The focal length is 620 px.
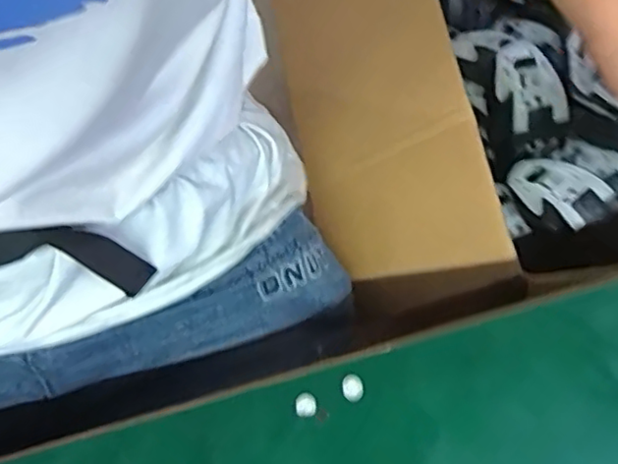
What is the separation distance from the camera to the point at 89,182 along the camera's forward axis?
13.26 inches

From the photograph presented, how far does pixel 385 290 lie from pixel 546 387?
21.1 centimetres

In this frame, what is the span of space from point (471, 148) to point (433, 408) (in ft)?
0.821

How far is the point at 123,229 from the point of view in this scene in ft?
1.252

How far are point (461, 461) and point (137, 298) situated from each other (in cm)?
22.1

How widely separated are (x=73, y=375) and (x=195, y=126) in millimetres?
184

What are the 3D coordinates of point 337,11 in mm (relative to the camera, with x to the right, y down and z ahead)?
(29, -223, 630)

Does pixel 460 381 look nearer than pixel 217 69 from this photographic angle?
Yes

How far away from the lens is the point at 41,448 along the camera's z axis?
12.69 inches

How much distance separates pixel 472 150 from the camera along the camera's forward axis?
0.508 metres

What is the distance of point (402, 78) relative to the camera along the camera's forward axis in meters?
0.562

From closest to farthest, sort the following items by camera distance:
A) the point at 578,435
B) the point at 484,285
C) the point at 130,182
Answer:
1. the point at 578,435
2. the point at 130,182
3. the point at 484,285

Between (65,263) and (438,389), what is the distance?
0.222 m

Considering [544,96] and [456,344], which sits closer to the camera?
[456,344]

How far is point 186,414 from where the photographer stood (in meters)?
0.328

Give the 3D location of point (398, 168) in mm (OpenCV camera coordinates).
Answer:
(78, -55, 543)

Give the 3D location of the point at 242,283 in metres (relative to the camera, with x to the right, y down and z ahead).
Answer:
(-0.048, 0.037, 0.447)

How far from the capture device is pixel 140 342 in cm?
42.0

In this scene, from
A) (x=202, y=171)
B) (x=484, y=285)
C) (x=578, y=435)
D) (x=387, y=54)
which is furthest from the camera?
(x=387, y=54)

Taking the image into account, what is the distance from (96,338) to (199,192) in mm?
115

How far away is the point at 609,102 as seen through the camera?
23.53 inches

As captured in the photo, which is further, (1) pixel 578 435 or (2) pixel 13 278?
(2) pixel 13 278

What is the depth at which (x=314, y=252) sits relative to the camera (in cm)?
48.7
